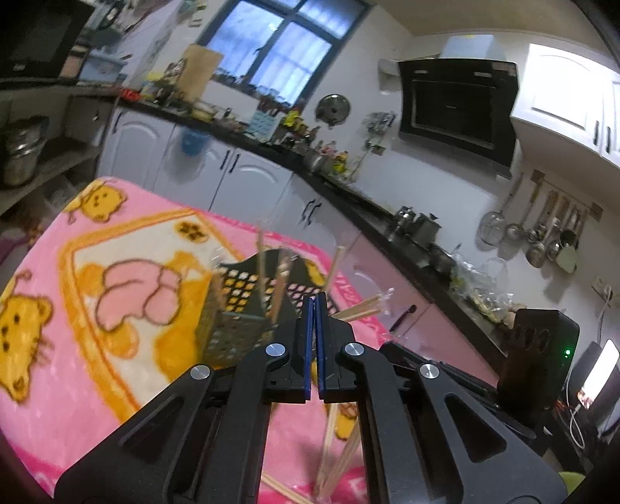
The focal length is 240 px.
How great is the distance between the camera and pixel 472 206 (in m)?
1.019

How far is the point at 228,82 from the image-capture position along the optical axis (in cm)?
149.7

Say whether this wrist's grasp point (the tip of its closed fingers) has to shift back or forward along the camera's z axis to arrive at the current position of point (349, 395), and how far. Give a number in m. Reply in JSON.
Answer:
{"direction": "back", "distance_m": 0.068}

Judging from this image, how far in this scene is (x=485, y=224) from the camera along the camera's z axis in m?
0.902

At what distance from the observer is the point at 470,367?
412mm

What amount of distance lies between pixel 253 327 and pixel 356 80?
2.273 meters

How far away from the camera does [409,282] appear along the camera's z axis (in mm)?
643

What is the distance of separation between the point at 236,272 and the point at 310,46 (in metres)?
2.258

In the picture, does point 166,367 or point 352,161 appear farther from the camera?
point 352,161

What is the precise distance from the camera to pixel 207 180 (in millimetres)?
1329

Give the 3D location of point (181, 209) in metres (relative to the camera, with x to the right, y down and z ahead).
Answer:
(-0.347, -0.100, 0.576)

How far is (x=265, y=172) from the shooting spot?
143.9 centimetres

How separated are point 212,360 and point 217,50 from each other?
2183 mm

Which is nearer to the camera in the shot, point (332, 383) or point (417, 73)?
point (332, 383)

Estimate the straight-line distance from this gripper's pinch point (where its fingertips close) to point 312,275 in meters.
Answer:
0.537

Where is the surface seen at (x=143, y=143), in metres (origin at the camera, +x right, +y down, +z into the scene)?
(-0.968, -0.604, 1.046)

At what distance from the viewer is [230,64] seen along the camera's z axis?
146.4 cm

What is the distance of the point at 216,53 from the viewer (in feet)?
4.227

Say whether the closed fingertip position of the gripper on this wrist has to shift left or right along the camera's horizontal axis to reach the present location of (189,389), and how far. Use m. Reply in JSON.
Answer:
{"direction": "left", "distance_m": 0.034}

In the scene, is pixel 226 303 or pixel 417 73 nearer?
pixel 226 303

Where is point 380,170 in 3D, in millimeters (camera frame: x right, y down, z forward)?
(523, -565, 1658)

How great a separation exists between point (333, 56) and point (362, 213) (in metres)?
1.691

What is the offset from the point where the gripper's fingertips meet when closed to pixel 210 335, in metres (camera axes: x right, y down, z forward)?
(-0.112, 0.064, 0.109)

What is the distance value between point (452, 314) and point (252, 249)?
0.536 meters

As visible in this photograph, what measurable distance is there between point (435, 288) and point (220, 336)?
1.714 feet

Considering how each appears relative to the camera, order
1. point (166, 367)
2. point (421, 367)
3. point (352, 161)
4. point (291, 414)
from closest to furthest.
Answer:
point (421, 367) → point (166, 367) → point (291, 414) → point (352, 161)

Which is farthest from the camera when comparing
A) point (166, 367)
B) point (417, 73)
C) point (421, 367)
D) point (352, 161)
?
point (352, 161)
